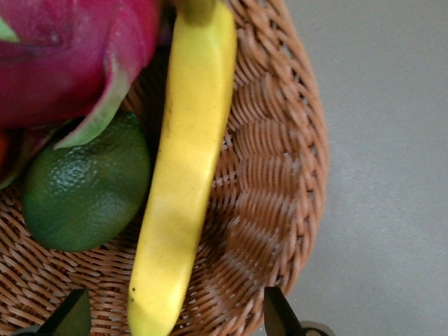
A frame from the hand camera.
**Excluding the object nearer the left edge of the view, which one remains, the dragon fruit seen at column 70, row 53 or the banana? Format: JSON**
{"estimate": "the banana"}

**Would shoving the dragon fruit seen at column 70, row 53 leftward bring it closer to the middle of the picture? Format: JSON**
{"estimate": "no"}

